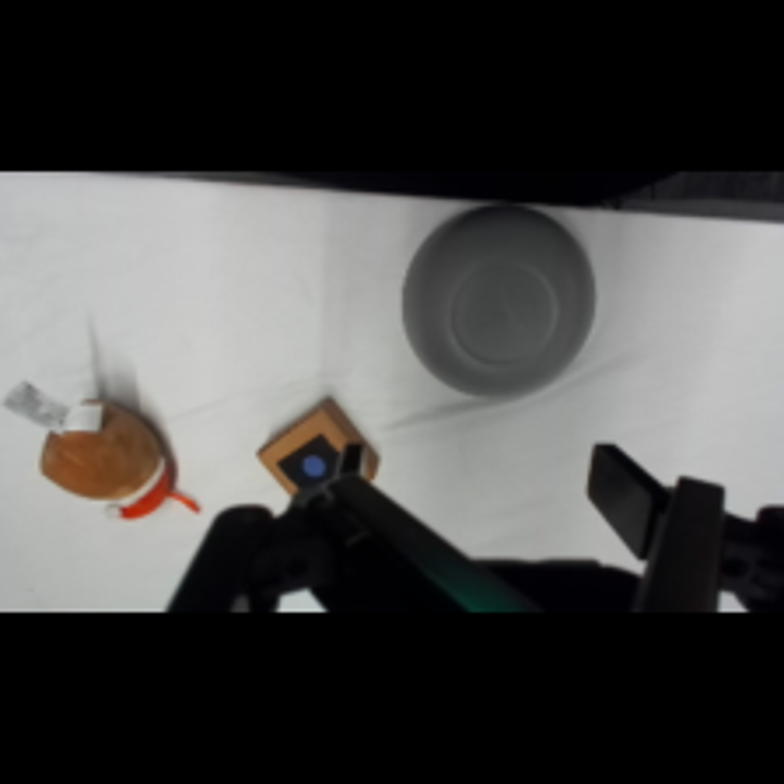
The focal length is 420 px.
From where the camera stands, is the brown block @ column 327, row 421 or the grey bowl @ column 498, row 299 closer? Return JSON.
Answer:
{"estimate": "grey bowl"}
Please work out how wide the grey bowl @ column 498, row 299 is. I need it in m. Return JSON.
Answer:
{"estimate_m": 0.151}
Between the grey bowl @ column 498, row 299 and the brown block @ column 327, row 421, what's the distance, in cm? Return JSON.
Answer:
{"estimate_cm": 19.2}
